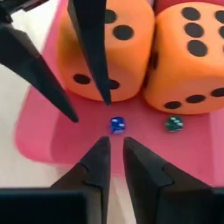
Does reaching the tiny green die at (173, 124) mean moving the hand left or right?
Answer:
To bring the tool in line with the tiny green die at (173, 124), nudge it right.
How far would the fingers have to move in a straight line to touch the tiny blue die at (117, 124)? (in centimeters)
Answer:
Straight-line range from the fingertips to the tiny blue die at (117, 124): 9 centimeters.
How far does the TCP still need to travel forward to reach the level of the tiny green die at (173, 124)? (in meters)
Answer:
Along the tool axis, the tiny green die at (173, 124) sits beyond the tool tip by 0.09 meters.
